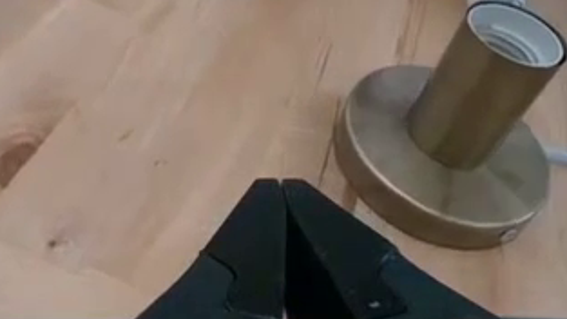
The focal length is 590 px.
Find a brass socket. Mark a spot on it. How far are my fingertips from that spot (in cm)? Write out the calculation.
Where the fingertips would meet: pixel (285, 212), depth ≈ 11.0 cm
Brass socket: pixel (506, 51), depth ≈ 22.4 cm
Forward = object depth - fingertip depth = 22.4 - 11.0 = 11.4 cm
Right of the fingertips ≈ 9.5 cm
Down from the fingertips ≈ -4.1 cm
Straight-line distance = sqrt(forward^2 + right^2 + down^2) = sqrt(11.4^2 + 9.5^2 + (-4.1)^2) = 15.4 cm
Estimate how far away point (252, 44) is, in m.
0.32
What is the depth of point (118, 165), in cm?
24.6
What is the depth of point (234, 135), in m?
0.27
